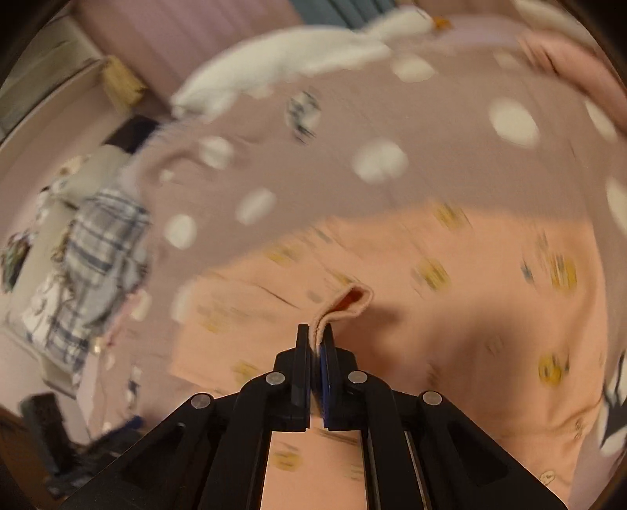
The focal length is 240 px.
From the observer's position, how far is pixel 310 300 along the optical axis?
0.708 feet

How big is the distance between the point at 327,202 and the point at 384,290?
14.6 cm

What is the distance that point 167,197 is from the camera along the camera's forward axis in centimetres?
45.8

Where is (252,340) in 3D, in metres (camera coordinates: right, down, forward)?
(-0.058, 0.068, 0.222)

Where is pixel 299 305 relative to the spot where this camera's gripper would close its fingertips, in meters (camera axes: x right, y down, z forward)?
(-0.013, -0.004, 0.090)

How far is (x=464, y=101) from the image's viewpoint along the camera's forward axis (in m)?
0.22

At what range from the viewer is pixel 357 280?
202mm

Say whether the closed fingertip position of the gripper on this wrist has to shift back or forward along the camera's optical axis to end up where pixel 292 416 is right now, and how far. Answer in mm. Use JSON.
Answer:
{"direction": "back", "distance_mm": 62}

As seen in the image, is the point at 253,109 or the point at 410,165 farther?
the point at 253,109

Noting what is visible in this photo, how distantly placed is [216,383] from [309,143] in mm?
355

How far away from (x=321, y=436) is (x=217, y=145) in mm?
491

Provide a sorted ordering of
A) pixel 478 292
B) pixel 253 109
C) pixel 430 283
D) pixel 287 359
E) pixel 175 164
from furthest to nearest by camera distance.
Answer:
pixel 175 164 > pixel 253 109 > pixel 430 283 > pixel 478 292 > pixel 287 359

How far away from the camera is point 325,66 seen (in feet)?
1.24

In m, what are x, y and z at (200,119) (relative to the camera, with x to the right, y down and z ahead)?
(-0.281, -0.375, 0.476)

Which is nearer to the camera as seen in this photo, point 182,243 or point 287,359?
point 287,359

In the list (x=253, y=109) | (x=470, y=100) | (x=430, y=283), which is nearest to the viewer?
(x=430, y=283)

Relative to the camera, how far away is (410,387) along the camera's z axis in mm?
137

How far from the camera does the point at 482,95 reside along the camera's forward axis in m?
0.20

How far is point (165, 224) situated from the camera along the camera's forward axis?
44.6cm

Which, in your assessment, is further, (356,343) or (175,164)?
(175,164)

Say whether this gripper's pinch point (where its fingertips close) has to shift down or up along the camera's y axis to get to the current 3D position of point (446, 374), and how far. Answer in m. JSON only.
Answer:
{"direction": "down", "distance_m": 0.031}

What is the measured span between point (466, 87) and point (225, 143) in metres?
0.43

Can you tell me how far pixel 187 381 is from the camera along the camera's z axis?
0.24 meters

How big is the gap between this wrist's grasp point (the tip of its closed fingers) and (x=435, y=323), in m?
0.09

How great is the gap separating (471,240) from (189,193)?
1.619ft

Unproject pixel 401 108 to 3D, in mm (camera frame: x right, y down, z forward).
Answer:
(122, -222, 264)

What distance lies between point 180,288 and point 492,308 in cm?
41.4
